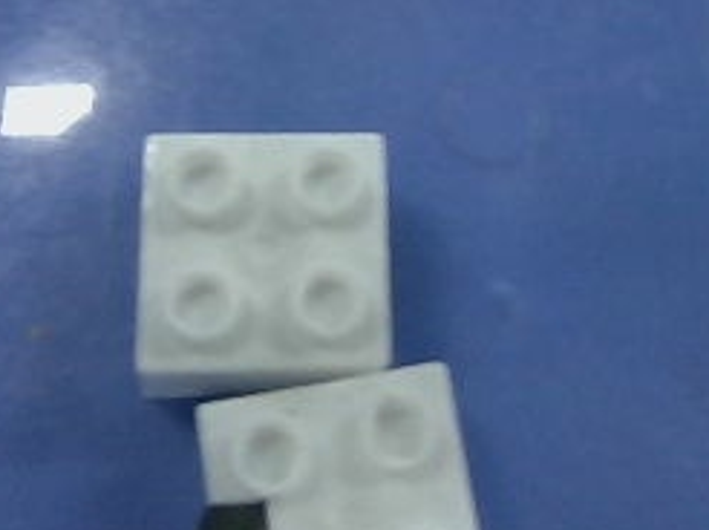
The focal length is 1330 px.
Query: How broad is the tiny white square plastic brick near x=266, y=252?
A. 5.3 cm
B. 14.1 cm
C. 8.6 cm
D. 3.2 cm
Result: D
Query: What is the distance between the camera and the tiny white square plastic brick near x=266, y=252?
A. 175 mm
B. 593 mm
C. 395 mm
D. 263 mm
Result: A
